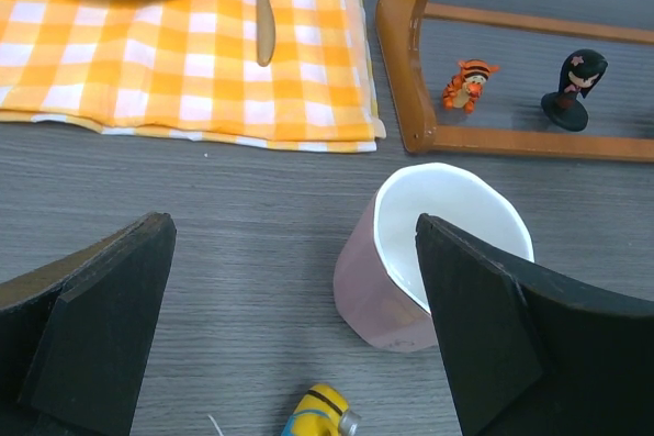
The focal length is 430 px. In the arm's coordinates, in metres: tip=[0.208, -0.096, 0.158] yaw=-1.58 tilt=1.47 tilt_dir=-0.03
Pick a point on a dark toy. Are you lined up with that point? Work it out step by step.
Dark toy: pixel (584, 67)
Where the gripper would land if lowered vertically: (251, 332)
Error right in the picture ≈ 0.268 m
Error up in the picture ≈ 0.212 m
Picture right, in the arm's axes = (cos(yaw), sin(yaw)) = (cos(-1.58), sin(-1.58)) = (-0.009, -1.000)
Picture up, in the arm's axes = (-sin(yaw), cos(yaw)) = (1.000, -0.009)
Move = error right × picture right + error up × picture up = 0.268 × (-0.009, -1.000) + 0.212 × (1.000, -0.009) = (0.210, -0.270) m
Target = tip + move = (0.208, -0.096) + (0.210, -0.270) = (0.418, -0.366) m
Length of the move = √(0.210² + (-0.270)²) = 0.342 m
Lined up (within 0.02 m)? 0.342 ≥ 0.02, so no
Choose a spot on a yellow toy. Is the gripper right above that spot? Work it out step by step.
Yellow toy: pixel (320, 414)
Where the gripper would land if lowered vertically: (251, 332)
Error right in the picture ≈ 0.037 m
Error up in the picture ≈ -0.048 m
Picture right, in the arm's axes = (cos(yaw), sin(yaw)) = (cos(-1.58), sin(-1.58)) = (-0.009, -1.000)
Picture up, in the arm's axes = (-sin(yaw), cos(yaw)) = (1.000, -0.009)
Move = error right × picture right + error up × picture up = 0.037 × (-0.009, -1.000) + (-0.048) × (1.000, -0.009) = (-0.048, -0.037) m
Target = tip + move = (0.208, -0.096) + (-0.048, -0.037) = (0.160, -0.133) m
Length of the move = √((-0.048)² + (-0.037)²) = 0.061 m
Lined up (within 0.02 m)? 0.061 ≥ 0.02, so no
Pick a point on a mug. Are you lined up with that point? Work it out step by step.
Mug: pixel (380, 288)
Where the gripper would land if lowered vertically: (251, 332)
Error right in the picture ≈ 0.049 m
Error up in the picture ≈ -0.003 m
Picture right, in the arm's axes = (cos(yaw), sin(yaw)) = (cos(-1.58), sin(-1.58)) = (-0.009, -1.000)
Picture up, in the arm's axes = (-sin(yaw), cos(yaw)) = (1.000, -0.009)
Move = error right × picture right + error up × picture up = 0.049 × (-0.009, -1.000) + (-0.003) × (1.000, -0.009) = (-0.003, -0.049) m
Target = tip + move = (0.208, -0.096) + (-0.003, -0.049) = (0.205, -0.145) m
Length of the move = √((-0.003)² + (-0.049)²) = 0.049 m
Lined up (within 0.02 m)? 0.049 ≥ 0.02, so no
